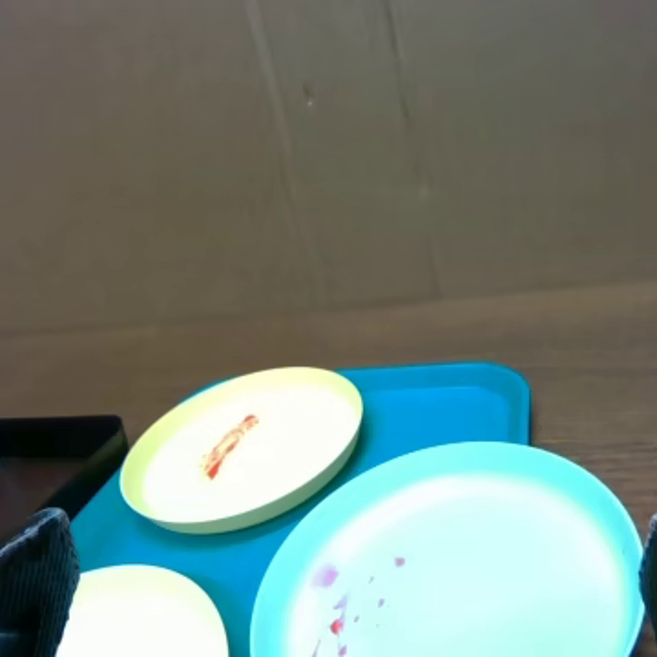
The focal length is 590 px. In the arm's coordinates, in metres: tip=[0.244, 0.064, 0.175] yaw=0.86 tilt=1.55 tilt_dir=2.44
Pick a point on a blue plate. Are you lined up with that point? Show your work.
Blue plate: at (464, 555)
Where the gripper would land, going straight down: below the image
Gap right in the image ≈ 0.015 m
Gap up in the image ≈ 0.157 m
Image right, in the arm's axes = (cos(yaw), sin(yaw)) = (cos(0.86), sin(0.86)) = (0.652, 0.758)
Image up, in the arm's axes = (-sin(yaw), cos(yaw)) = (-0.758, 0.652)
Move = gap right × image right + gap up × image up = 0.015 × (0.652, 0.758) + 0.157 × (-0.758, 0.652) = (-0.109, 0.114) m
Goal = tip + move = (0.244, 0.064) + (-0.109, 0.114) = (0.135, 0.178) m
Length of the move = √((-0.109)² + 0.114²) = 0.158 m
Lined up (within 0.02 m)? 0.158 ≥ 0.02, so no
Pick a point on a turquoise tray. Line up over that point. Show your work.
Turquoise tray: at (457, 402)
Where the gripper would land, going straight down: below the image
Gap right in the image ≈ 0.032 m
Gap up in the image ≈ 0.309 m
Image right, in the arm's axes = (cos(yaw), sin(yaw)) = (cos(0.86), sin(0.86)) = (0.652, 0.758)
Image up, in the arm's axes = (-sin(yaw), cos(yaw)) = (-0.758, 0.652)
Move = gap right × image right + gap up × image up = 0.032 × (0.652, 0.758) + 0.309 × (-0.758, 0.652) = (-0.213, 0.226) m
Goal = tip + move = (0.244, 0.064) + (-0.213, 0.226) = (0.031, 0.290) m
Length of the move = √((-0.213)² + 0.226²) = 0.311 m
Lined up already (within 0.02 m)? 0.311 ≥ 0.02, so no
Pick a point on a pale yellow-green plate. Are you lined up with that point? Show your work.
Pale yellow-green plate: at (281, 411)
Where the gripper would land, going straight down: below the image
Gap right in the image ≈ -0.108 m
Gap up in the image ≈ 0.339 m
Image right, in the arm's axes = (cos(yaw), sin(yaw)) = (cos(0.86), sin(0.86)) = (0.652, 0.758)
Image up, in the arm's axes = (-sin(yaw), cos(yaw)) = (-0.758, 0.652)
Move = gap right × image right + gap up × image up = -0.108 × (0.652, 0.758) + 0.339 × (-0.758, 0.652) = (-0.327, 0.139) m
Goal = tip + move = (0.244, 0.064) + (-0.327, 0.139) = (-0.083, 0.203) m
Length of the move = √((-0.327)² + 0.139²) = 0.355 m
Lined up (within 0.02 m)? 0.355 ≥ 0.02, so no
